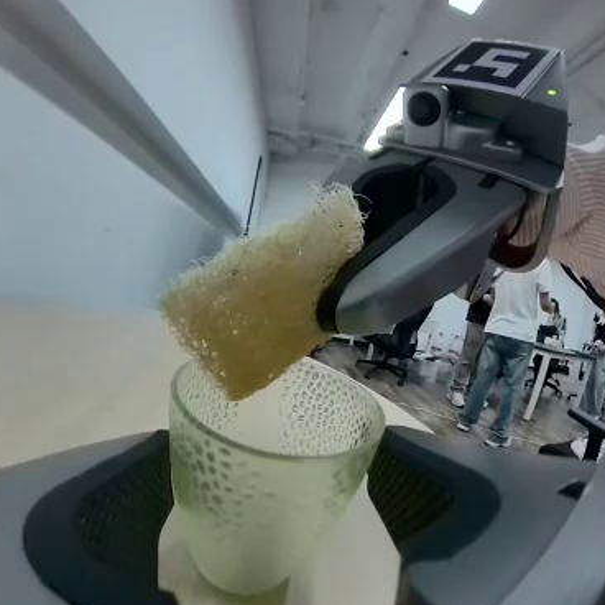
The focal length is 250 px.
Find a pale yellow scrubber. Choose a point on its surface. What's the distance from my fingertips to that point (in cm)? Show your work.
Where the fingertips would meet: at (290, 421), depth ≈ 11.0 cm
Pale yellow scrubber: at (239, 311), depth ≈ 7.5 cm
Ahead = object depth - fingertip depth = 7.5 - 11.0 = -3.5 cm
Right of the fingertips ≈ -1.9 cm
Down from the fingertips ≈ -5.2 cm
Straight-line distance = √(ahead² + right² + down²) = √((-3.5)² + (-1.9)² + (-5.2)²) = 6.5 cm
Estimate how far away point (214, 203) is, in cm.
202.4
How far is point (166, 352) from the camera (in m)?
0.36
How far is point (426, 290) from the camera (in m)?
0.08
